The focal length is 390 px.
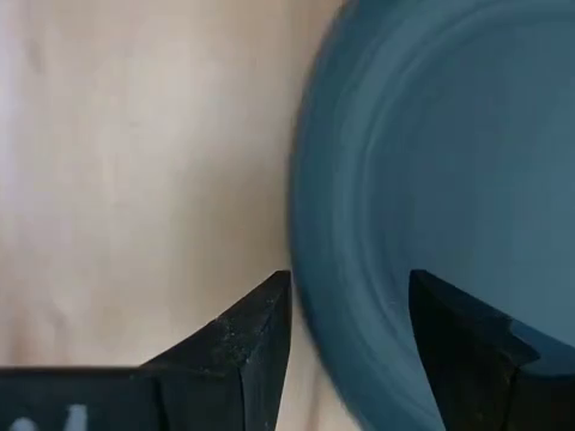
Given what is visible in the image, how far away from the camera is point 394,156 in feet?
0.410

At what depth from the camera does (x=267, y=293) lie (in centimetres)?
8.8

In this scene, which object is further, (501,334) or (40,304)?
(40,304)

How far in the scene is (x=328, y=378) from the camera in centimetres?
12.5

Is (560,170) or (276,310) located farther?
(560,170)

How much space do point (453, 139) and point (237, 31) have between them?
7.8 centimetres

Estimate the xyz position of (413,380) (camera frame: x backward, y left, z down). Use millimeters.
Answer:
(-126, -42, 55)

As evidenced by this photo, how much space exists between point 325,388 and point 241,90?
98 mm

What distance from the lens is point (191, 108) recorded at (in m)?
0.118

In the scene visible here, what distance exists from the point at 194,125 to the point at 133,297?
54 millimetres

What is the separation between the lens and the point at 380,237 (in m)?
0.125

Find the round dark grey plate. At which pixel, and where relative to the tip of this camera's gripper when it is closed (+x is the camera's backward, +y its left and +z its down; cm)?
(513,180), offset (-2.3, -6.1, -3.2)

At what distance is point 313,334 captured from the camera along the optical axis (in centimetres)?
12.4

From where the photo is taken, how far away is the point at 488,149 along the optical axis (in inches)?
5.09

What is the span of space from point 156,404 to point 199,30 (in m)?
0.110

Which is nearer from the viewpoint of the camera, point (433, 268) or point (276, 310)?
point (276, 310)

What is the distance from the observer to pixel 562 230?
0.437 feet

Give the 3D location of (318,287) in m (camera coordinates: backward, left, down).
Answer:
(-0.124, -0.010, 0.023)
